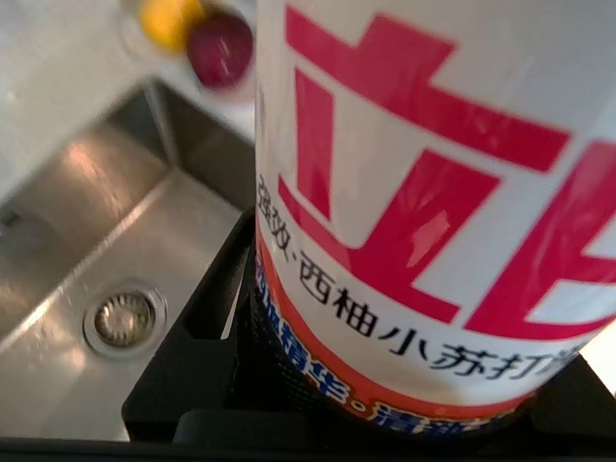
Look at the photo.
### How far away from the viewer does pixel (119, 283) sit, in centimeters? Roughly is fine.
Maybe 63 cm.

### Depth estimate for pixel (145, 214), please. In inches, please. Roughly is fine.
It's about 27 in away.

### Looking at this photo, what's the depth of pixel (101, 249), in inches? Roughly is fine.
Somewhere near 25 in.

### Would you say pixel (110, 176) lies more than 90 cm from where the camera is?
no

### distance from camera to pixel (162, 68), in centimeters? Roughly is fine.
That's 53 cm.

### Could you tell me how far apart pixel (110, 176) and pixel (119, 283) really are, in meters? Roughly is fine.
Looks like 0.17 m.

